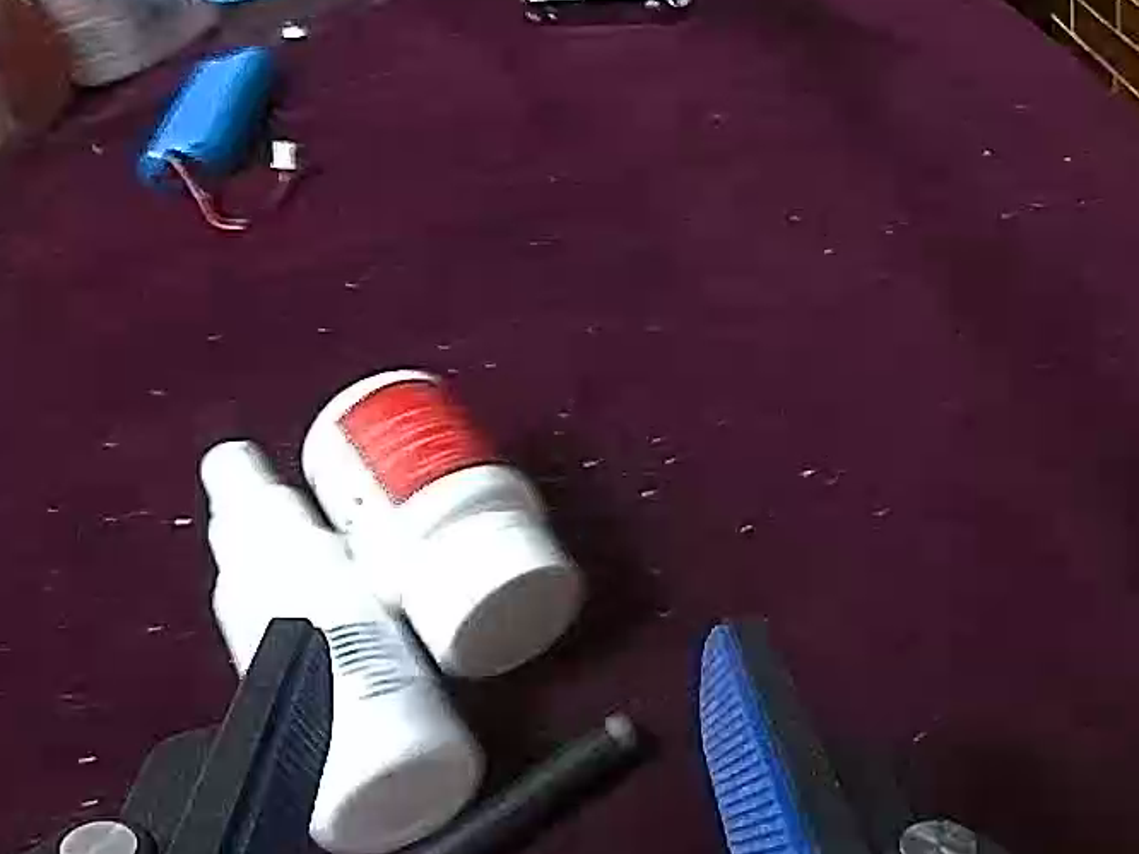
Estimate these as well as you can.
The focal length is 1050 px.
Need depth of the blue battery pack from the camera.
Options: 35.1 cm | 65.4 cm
35.1 cm
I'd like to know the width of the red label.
2.1 cm
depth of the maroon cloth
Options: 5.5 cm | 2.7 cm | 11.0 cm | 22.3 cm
22.3 cm
